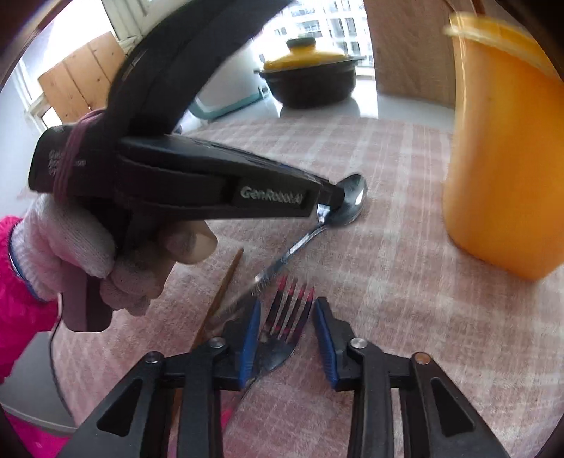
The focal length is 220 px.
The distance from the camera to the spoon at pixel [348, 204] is 155 mm.
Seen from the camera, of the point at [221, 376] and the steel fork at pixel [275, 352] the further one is the steel fork at pixel [275, 352].
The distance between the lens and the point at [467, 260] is 111 mm.
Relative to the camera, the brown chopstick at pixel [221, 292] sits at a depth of 151 mm.
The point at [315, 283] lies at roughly 137 mm from the camera.
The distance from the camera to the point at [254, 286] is 147 mm.
